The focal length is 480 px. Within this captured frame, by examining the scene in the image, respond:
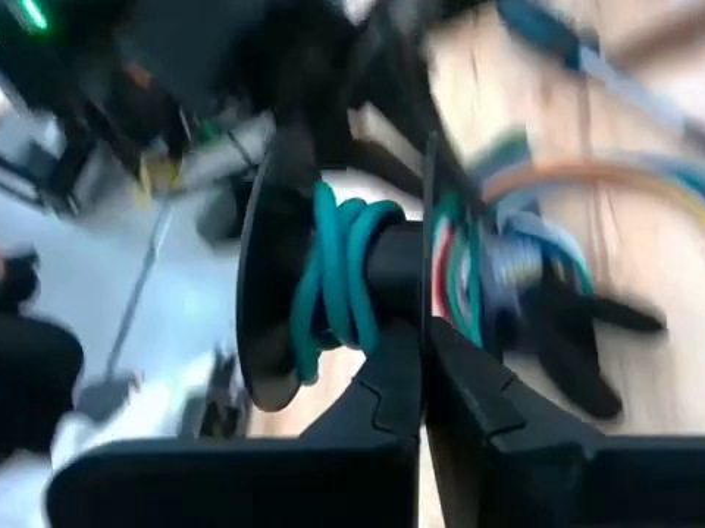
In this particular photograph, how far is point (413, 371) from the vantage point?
7.5 centimetres

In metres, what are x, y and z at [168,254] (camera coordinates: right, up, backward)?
(-0.906, 0.048, -2.375)

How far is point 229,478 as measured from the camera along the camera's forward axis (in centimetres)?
3.5

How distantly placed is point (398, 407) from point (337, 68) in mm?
160

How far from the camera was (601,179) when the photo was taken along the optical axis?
0.331 m

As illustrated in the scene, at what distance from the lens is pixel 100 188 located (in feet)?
11.315

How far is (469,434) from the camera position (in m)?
0.066

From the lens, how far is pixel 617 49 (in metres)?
0.350

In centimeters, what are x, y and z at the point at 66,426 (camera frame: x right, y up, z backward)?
(-43.8, -24.9, -74.2)

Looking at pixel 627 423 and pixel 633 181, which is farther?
pixel 633 181

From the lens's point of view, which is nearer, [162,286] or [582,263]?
[582,263]

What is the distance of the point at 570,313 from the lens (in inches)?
10.50

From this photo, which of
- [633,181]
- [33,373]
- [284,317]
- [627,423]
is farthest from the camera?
[33,373]

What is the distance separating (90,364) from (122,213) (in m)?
1.040

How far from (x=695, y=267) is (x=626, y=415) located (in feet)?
0.318

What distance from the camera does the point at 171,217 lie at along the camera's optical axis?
8.363 feet

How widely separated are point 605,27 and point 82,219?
3.624 m

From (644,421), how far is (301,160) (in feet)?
0.793

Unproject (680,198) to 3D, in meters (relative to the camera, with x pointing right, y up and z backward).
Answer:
(0.209, 0.042, -0.293)

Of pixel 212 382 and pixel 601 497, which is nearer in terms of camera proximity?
pixel 601 497

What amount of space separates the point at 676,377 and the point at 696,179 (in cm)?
12.5

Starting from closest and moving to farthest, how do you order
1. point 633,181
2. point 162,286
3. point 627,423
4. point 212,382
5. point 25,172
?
point 627,423
point 633,181
point 212,382
point 162,286
point 25,172

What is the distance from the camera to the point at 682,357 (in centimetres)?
25.5
